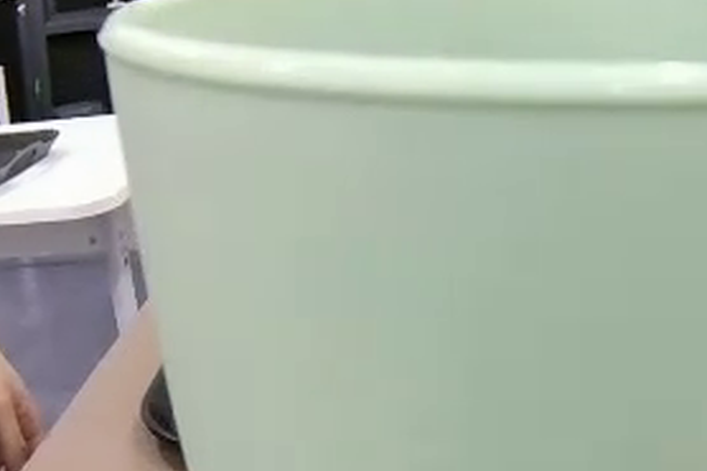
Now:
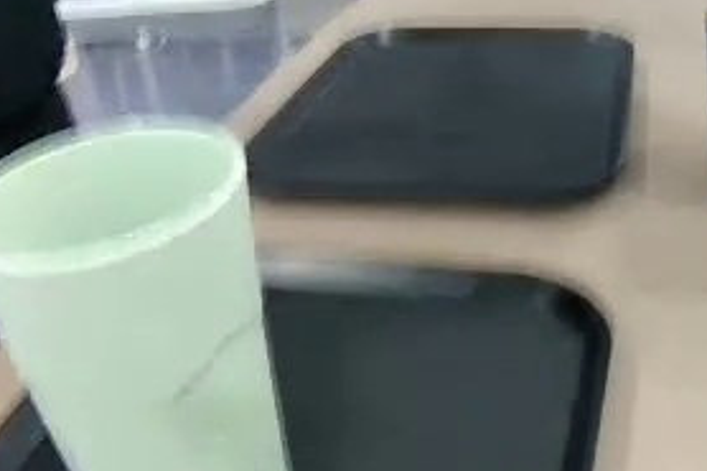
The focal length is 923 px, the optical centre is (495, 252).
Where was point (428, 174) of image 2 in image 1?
hidden
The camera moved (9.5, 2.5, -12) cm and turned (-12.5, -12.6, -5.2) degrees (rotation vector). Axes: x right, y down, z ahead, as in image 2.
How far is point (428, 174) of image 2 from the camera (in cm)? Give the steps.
Same point in image 1: hidden, so can't triangulate
Depth ≈ 59.4 cm
